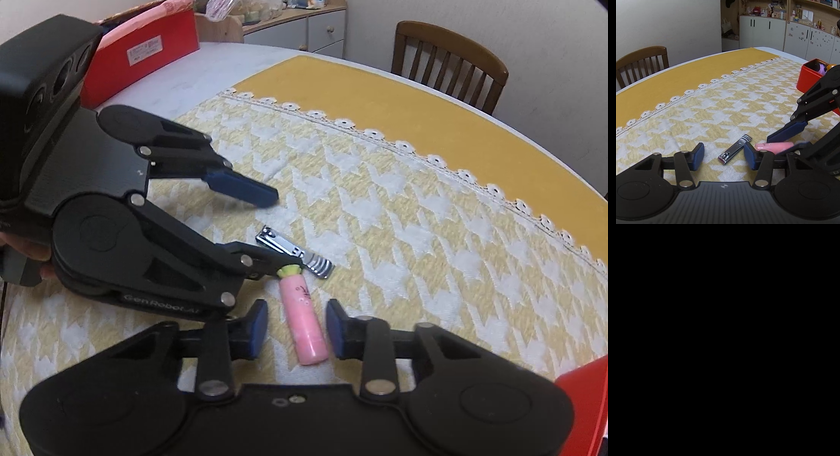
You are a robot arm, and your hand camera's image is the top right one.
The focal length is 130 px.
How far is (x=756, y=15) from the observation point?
207.1 cm

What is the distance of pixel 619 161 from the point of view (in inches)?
5.36

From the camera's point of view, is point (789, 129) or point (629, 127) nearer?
point (789, 129)

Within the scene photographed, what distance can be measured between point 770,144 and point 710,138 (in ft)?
0.273

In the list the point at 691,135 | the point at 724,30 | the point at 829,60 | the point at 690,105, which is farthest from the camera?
the point at 724,30

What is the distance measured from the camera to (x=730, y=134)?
187 mm

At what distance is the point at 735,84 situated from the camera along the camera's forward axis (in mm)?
295

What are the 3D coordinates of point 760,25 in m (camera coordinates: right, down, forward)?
(0.607, -1.578, 1.924)

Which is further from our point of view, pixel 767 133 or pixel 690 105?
pixel 690 105

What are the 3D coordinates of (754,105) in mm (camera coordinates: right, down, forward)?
(49, -12, 238)

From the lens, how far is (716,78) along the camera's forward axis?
31.6 cm

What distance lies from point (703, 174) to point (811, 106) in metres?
0.150

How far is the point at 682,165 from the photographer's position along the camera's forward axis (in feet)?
0.265

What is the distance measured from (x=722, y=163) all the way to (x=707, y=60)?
0.364 meters

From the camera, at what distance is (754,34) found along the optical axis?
211.3cm

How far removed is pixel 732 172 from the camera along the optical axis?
0.143 m

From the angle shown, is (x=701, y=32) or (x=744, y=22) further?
(x=744, y=22)

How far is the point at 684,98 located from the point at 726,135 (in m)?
0.127

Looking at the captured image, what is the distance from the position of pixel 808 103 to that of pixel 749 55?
0.397 metres

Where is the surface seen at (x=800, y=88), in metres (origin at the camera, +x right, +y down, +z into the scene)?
(0.181, -0.060, 0.282)

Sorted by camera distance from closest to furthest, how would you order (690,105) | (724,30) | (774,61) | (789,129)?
(789,129), (690,105), (774,61), (724,30)

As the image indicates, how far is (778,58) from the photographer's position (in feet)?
1.544

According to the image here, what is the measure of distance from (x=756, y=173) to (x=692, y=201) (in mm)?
115
